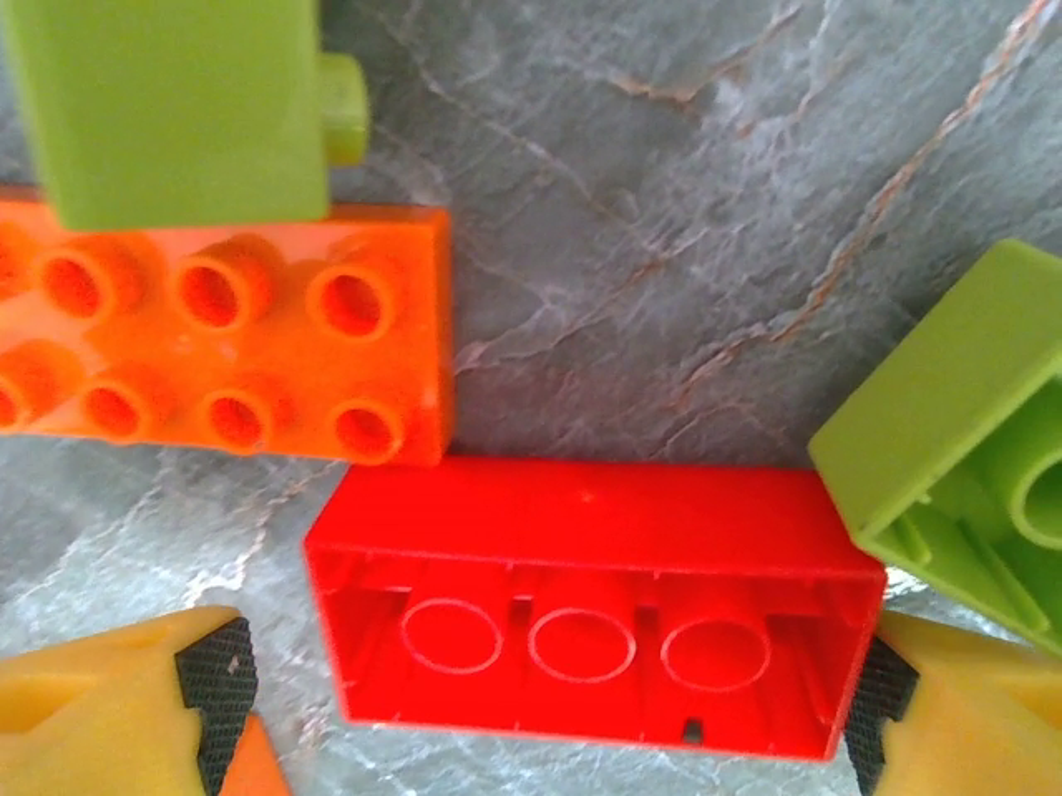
Operator: Which side edge of the image, left or right, would the orange brick at (271, 339) reach first if pushed sideways along the shortest route out?
Robot: Left.
Operator: If a robot used the red block at (633, 604)'s position as its estimate of where the orange brick at (271, 339) is, which way would that estimate be off in the image, left or right?
Robot: Right.
Operator: Cutting away the image from the bottom up, is the orange brick at (271, 339) gone before the red block at (633, 604)?
Robot: No.
